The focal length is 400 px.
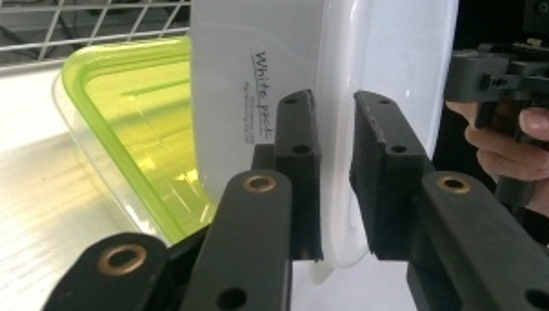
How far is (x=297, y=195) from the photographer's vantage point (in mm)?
85

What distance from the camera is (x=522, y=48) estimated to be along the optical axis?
250 millimetres

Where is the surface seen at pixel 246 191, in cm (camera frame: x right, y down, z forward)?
(-0.5, 0.7, 7.5)

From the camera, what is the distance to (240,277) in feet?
0.182

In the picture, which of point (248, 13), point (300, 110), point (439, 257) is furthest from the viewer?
point (248, 13)

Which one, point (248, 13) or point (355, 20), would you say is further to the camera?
point (248, 13)

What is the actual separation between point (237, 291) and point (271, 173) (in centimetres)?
3.0

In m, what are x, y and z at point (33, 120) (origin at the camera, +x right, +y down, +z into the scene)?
(-0.156, -0.023, 0.269)

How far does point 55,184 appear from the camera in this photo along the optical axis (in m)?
0.258

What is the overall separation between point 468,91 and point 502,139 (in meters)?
0.078

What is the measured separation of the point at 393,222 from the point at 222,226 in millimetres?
39

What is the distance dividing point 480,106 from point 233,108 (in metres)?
0.180

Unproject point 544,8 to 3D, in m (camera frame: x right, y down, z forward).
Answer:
(0.180, -0.098, 0.243)

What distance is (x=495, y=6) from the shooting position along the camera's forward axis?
1.011m

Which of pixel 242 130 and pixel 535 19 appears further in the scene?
pixel 535 19

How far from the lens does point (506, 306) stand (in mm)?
46

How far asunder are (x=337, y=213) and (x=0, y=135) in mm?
232

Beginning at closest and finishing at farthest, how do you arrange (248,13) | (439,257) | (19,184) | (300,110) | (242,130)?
(439,257), (300,110), (248,13), (242,130), (19,184)

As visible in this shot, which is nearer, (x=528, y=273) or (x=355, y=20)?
(x=528, y=273)

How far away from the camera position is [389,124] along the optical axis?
0.090 meters

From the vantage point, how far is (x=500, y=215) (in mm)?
63

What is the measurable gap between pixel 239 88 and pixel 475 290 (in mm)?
117

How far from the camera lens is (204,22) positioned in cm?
15.5
